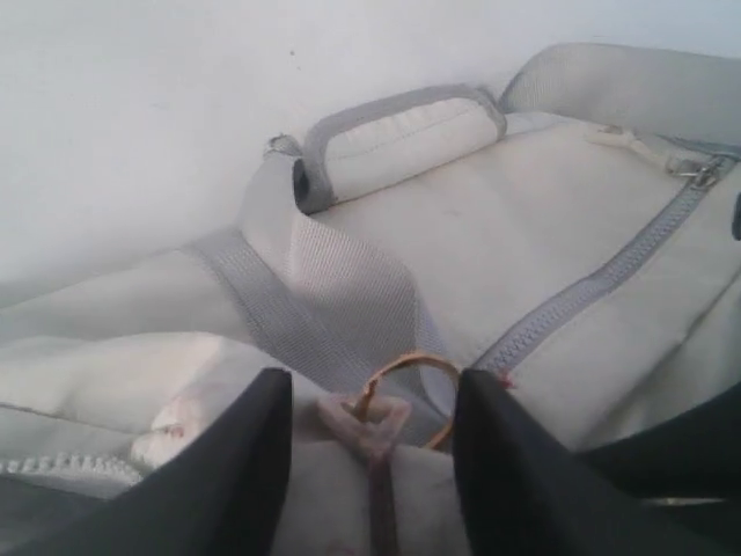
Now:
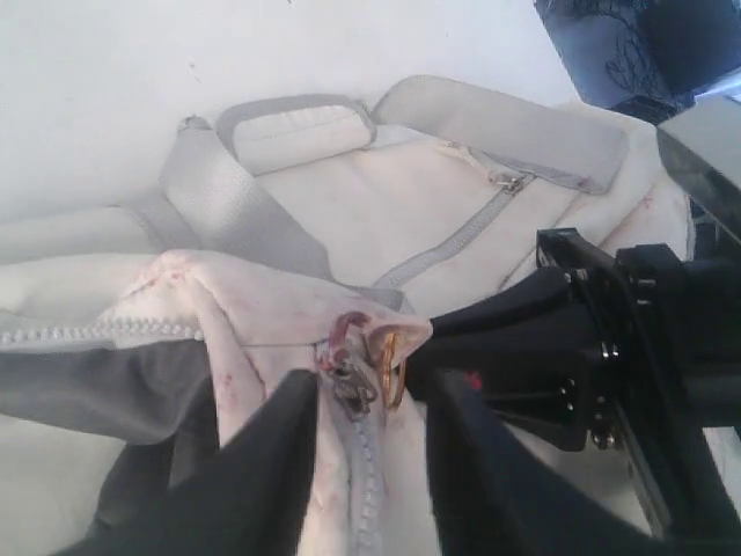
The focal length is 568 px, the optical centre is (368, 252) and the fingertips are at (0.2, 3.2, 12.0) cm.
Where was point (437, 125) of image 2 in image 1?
[587, 106]
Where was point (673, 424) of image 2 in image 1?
out of view
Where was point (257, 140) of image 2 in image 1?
[355, 156]
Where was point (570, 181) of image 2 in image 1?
out of view
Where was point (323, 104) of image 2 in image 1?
[436, 100]
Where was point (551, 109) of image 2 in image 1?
out of view
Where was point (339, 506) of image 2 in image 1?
out of view
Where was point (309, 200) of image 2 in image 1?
[422, 220]
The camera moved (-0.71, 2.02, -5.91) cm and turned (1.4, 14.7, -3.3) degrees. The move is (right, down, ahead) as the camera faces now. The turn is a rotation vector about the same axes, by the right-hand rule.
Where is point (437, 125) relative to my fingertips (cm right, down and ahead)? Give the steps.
In image 1: (587, 106)
Lens distortion: small, but there's too little parallax to triangulate reliably
Estimated depth: about 35.8 cm
Right of the camera = (x - centre x) * depth / focal length = (437 - 368) * 35.8 / 568 = 4.3 cm
Down from the camera = (y - centre y) * depth / focal length = (125 - 252) * 35.8 / 568 = -8.0 cm
From the fingertips = (right, down, depth) - fingertips = (4.3, -8.0, 35.8) - (0.2, 3.2, 12.0) = (4.1, -11.2, 23.8) cm
Between the fingers? no
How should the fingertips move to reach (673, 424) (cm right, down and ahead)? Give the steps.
In image 1: out of view, so can't triangulate
Estimated depth: about 16.4 cm
Right of the camera = (x - centre x) * depth / focal length = (673 - 368) * 16.4 / 568 = 8.8 cm
Down from the camera = (y - centre y) * depth / focal length = (424 - 252) * 16.4 / 568 = 5.0 cm
From the fingertips = (right, down, depth) - fingertips = (8.8, 5.0, 16.4) - (0.2, 3.2, 12.0) = (8.6, 1.8, 4.4) cm
Between the fingers? no
